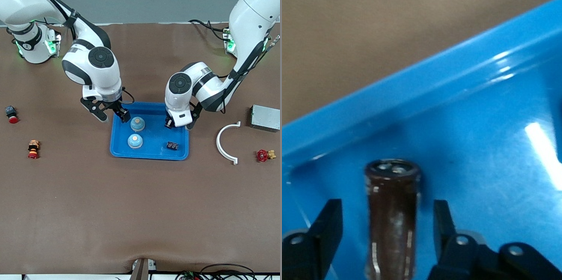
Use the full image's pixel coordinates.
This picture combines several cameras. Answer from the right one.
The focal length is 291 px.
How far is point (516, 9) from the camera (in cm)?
14.6
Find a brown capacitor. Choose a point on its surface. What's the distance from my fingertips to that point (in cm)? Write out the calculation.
Where the fingertips would meet: pixel (386, 225), depth ≈ 16.4 cm
Brown capacitor: pixel (393, 221), depth ≈ 14.2 cm
Forward = object depth − fingertip depth = 14.2 − 16.4 = -2.2 cm
Right of the fingertips ≈ 0.5 cm
Down from the fingertips ≈ -1.0 cm
Total distance = √(forward² + right² + down²) = √((-2.2)² + 0.5² + (-1.0)²) = 2.5 cm
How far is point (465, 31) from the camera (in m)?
0.151
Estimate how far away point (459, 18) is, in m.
0.150
